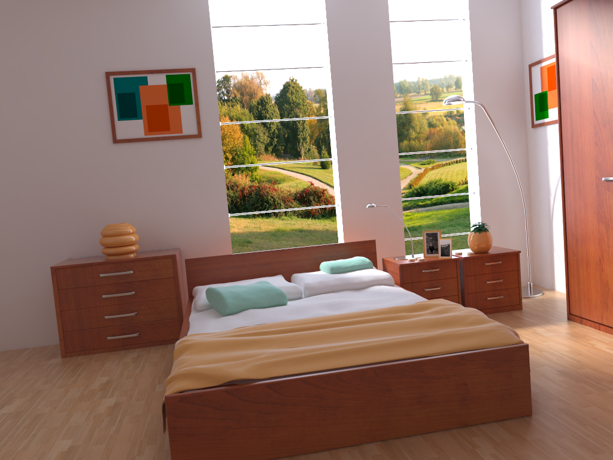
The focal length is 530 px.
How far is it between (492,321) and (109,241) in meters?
2.53

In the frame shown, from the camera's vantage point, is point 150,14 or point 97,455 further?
point 150,14

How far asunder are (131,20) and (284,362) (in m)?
2.98

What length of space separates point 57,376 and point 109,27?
2.44 m

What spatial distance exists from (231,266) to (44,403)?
152 cm

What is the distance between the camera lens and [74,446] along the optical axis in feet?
7.30

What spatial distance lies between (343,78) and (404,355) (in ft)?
8.82

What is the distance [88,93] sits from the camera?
386cm

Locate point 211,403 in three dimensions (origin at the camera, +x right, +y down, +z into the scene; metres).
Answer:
(-0.35, 0.63, 1.92)

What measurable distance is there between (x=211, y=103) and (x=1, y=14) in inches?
61.2

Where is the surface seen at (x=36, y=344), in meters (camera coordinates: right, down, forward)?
(-1.99, 0.84, 3.90)

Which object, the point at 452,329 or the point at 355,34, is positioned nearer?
the point at 452,329

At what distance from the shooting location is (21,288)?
3.86m

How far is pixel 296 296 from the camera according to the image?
3.38 metres

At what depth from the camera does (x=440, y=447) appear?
1967mm

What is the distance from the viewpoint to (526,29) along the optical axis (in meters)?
4.35

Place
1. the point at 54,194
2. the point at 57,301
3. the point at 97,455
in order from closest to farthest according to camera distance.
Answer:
1. the point at 97,455
2. the point at 57,301
3. the point at 54,194

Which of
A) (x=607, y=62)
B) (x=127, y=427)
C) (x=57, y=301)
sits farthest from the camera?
(x=57, y=301)

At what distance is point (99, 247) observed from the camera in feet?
12.9

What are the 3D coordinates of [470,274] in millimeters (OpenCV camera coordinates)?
(1148, 308, 3721)

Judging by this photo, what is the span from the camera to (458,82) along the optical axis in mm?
6141

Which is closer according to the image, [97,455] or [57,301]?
[97,455]

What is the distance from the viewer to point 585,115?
10.3 feet
